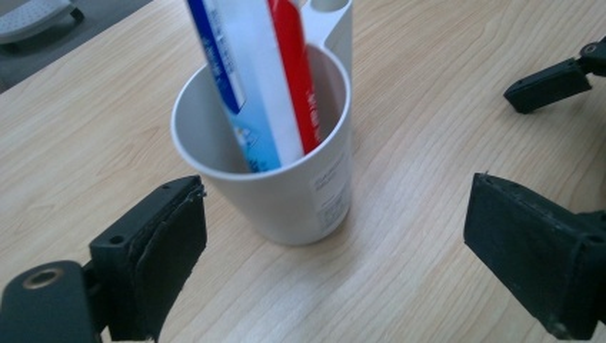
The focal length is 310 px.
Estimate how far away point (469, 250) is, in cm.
17.4
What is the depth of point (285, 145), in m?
0.14
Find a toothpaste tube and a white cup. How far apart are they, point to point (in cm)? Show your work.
Toothpaste tube: pixel (249, 29), depth: about 11.2 cm
White cup: pixel (293, 199), depth: about 13.2 cm
Difference in the image plane: about 6.6 cm
Depth difference = 13.2 - 11.2 = 2.0 cm
Total distance = sqrt(difference in the image plane^2 + depth difference^2) = sqrt(6.6^2 + 2.0^2) = 6.9 cm
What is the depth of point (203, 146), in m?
0.14
